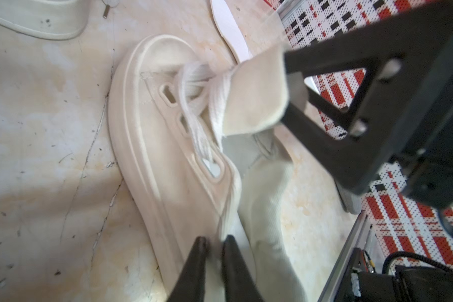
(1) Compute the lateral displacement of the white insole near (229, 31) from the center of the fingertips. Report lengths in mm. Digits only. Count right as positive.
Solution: 31
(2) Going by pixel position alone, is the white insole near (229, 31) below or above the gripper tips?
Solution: above
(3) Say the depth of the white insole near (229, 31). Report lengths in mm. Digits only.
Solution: 338
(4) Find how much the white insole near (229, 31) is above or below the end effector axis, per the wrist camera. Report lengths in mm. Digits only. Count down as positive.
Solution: -132
